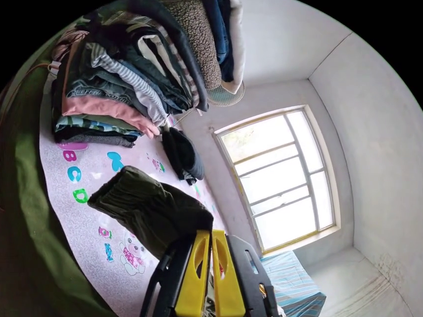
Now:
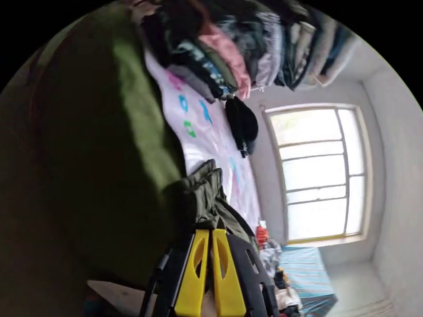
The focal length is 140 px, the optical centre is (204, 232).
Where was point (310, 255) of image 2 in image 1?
[287, 260]
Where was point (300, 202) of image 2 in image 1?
[265, 211]
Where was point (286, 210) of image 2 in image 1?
[254, 223]
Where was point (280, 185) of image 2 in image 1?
[242, 200]
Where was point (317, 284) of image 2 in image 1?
[300, 286]
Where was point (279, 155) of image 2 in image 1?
[236, 171]
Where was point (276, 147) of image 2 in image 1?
[231, 165]
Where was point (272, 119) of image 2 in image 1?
[224, 139]
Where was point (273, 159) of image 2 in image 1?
[230, 178]
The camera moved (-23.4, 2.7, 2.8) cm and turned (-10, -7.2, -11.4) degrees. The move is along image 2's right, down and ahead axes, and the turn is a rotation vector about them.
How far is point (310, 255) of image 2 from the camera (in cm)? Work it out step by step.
Match in image 1: (287, 260)
Lens distortion: too large to triangulate
Depth ≈ 205.8 cm
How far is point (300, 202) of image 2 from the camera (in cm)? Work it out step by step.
Match in image 1: (265, 211)
Lens distortion: too large to triangulate
Depth ≈ 224.8 cm
